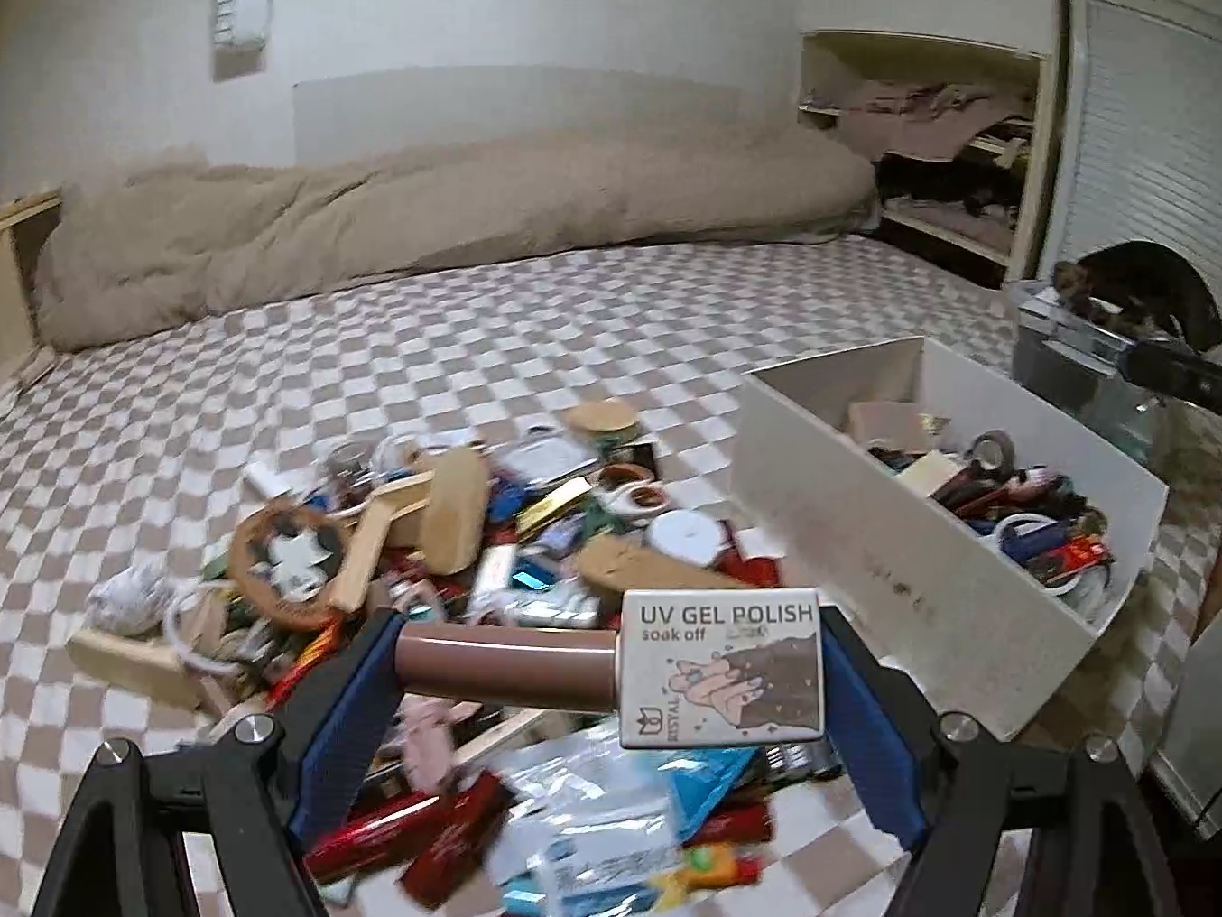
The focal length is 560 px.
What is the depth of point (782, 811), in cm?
23.8
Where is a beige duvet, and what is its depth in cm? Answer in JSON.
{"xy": [182, 244], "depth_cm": 70.0}
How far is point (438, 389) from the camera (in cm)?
58.5
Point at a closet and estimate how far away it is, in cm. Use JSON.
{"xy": [965, 186], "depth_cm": 111.2}
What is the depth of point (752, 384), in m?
0.39
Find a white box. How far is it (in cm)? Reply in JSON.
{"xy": [930, 594], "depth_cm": 28.2}
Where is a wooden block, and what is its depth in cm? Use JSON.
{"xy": [453, 521], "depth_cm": 35.7}
